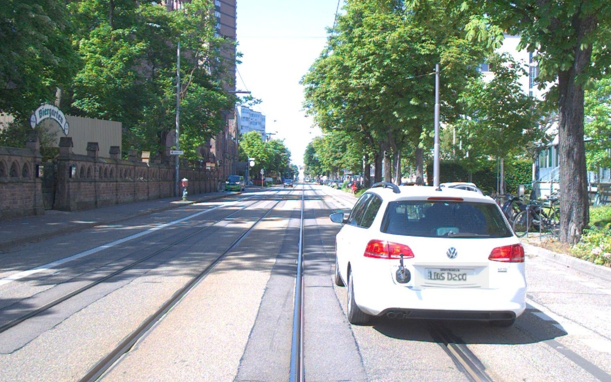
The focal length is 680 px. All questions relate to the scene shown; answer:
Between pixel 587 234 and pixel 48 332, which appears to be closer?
pixel 48 332

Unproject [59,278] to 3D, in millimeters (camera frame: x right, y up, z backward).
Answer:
(-3823, -1287, -10678)

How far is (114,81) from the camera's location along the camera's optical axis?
4283cm

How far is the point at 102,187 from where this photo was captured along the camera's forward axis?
106 ft

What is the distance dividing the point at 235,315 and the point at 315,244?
8.27 metres

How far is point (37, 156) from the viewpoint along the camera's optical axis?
2469cm

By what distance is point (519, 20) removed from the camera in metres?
16.7

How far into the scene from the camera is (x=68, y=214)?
27.6 m

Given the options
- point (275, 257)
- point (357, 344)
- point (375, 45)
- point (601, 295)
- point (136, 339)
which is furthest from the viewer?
point (375, 45)

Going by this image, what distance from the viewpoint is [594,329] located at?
23.8 feet

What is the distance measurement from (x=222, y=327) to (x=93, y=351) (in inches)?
55.7

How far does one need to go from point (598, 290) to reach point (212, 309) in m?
5.75

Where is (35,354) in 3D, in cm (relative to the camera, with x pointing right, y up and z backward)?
(-240, -138, -612)

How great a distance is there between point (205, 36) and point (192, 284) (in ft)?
165

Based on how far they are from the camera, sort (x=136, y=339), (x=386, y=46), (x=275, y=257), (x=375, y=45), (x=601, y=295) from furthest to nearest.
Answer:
(x=375, y=45) → (x=386, y=46) → (x=275, y=257) → (x=601, y=295) → (x=136, y=339)

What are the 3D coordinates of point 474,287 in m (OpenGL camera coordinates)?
(1.51, -0.82, -6.13)

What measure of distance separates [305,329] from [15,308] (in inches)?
144

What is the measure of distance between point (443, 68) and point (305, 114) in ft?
119

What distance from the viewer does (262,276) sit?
428 inches

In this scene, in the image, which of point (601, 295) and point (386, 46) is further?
point (386, 46)

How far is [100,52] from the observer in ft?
144

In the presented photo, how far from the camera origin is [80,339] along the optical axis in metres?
6.63

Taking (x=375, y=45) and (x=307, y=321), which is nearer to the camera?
(x=307, y=321)
